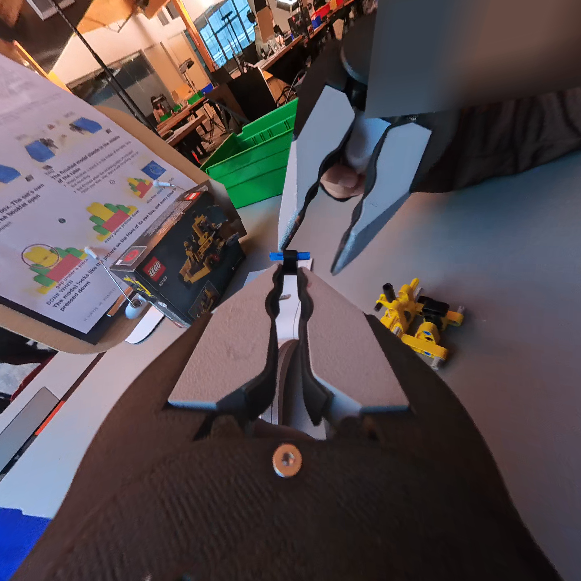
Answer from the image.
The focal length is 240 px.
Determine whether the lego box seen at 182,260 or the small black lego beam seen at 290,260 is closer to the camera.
The small black lego beam

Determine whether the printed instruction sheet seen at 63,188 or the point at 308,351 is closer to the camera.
The point at 308,351

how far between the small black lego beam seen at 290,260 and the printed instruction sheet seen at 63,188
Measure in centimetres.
34.9 centimetres

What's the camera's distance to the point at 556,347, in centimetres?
15.7 centimetres

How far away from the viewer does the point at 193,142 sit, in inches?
81.9 inches

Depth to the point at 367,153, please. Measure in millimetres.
176 millimetres

